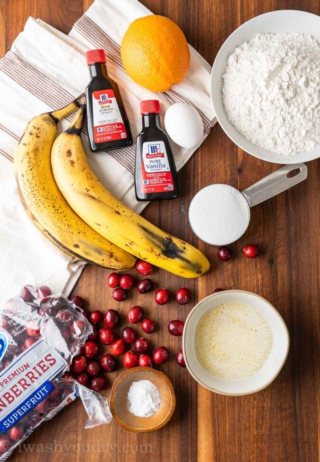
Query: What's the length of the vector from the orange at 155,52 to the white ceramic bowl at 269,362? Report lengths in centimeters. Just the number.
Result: 38.3
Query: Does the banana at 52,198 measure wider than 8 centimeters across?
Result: No.
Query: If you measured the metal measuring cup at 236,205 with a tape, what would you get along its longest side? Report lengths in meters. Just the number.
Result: 0.158
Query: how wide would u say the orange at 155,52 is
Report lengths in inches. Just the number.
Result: 3.1
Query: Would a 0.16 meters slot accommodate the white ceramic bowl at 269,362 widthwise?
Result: Yes.
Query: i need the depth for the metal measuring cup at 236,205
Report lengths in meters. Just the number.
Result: 0.704
